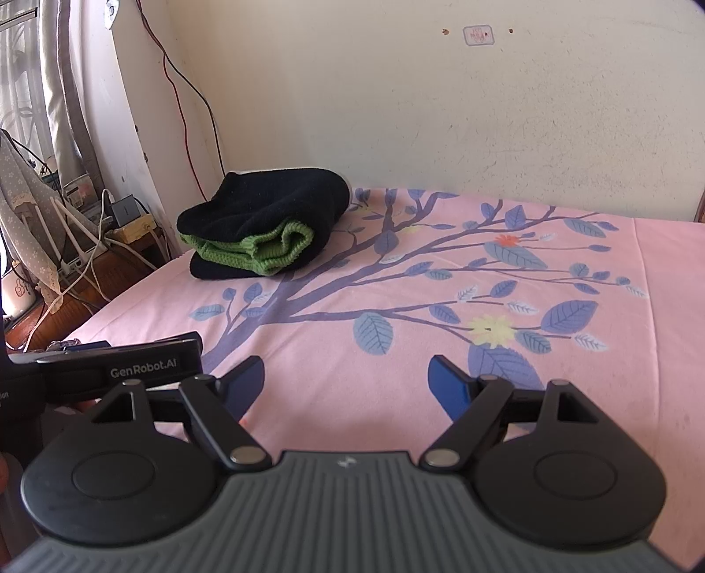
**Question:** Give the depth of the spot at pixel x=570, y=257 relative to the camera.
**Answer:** 22.7 centimetres

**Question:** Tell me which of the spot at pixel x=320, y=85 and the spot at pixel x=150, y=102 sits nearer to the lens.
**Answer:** The spot at pixel x=320, y=85

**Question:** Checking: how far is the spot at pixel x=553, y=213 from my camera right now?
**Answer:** 29.7 centimetres

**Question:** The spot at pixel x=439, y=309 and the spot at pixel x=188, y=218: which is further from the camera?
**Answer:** The spot at pixel x=188, y=218

